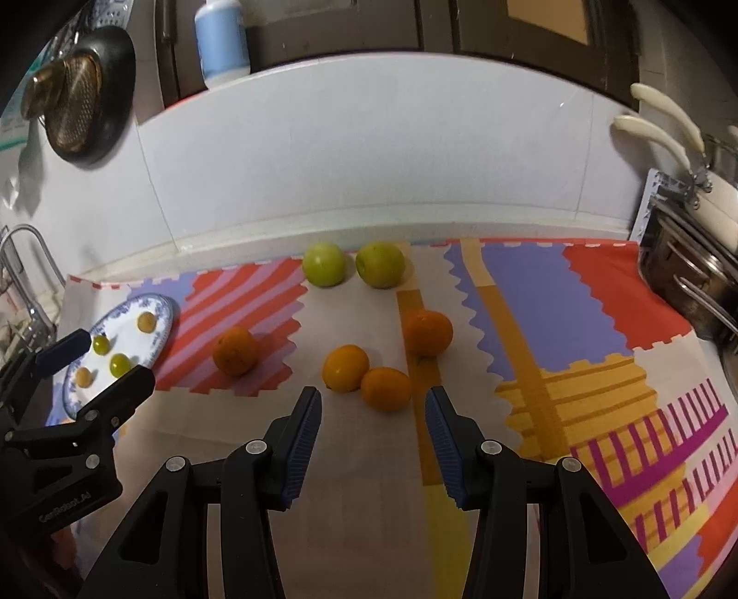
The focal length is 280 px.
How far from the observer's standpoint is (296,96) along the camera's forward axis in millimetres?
224

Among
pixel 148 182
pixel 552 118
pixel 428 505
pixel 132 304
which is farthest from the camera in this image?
pixel 132 304

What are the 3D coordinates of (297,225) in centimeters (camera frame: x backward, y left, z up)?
(-33.2, 9.4, 11.4)

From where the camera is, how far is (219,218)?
318mm

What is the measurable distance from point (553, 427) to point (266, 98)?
404 mm

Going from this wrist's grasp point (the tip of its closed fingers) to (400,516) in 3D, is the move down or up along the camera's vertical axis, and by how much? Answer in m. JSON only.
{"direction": "down", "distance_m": 0.084}

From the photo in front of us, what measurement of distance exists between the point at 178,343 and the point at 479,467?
0.314 m

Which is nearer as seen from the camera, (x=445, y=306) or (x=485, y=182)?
(x=445, y=306)

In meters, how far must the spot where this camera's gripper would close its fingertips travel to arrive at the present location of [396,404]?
0.064

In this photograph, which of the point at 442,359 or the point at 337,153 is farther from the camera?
the point at 337,153

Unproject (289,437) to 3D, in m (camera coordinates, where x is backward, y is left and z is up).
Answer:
(-0.082, 0.027, -0.038)

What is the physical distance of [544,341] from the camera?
23.1cm

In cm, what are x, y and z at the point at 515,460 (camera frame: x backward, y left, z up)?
(-6.8, -4.2, -4.2)

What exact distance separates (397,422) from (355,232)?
22.5 centimetres

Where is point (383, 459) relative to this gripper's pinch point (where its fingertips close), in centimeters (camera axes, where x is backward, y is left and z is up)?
(-4.2, -0.6, -5.8)

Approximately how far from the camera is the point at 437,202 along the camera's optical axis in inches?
12.50

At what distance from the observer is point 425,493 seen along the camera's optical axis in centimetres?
15.2

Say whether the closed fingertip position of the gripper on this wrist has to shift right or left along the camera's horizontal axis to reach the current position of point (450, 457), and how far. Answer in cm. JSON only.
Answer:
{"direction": "right", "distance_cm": 2.3}

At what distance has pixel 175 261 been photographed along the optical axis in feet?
1.110

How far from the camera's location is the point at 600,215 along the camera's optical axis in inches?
12.22

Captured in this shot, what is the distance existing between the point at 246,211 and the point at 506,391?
345 mm

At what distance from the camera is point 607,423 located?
16.0 cm

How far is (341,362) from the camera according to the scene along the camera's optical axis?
201 millimetres

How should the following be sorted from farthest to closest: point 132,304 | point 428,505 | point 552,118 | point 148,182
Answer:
1. point 132,304
2. point 148,182
3. point 552,118
4. point 428,505

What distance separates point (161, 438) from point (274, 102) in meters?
0.346

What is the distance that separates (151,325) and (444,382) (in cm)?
33.6

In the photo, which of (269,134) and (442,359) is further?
(269,134)
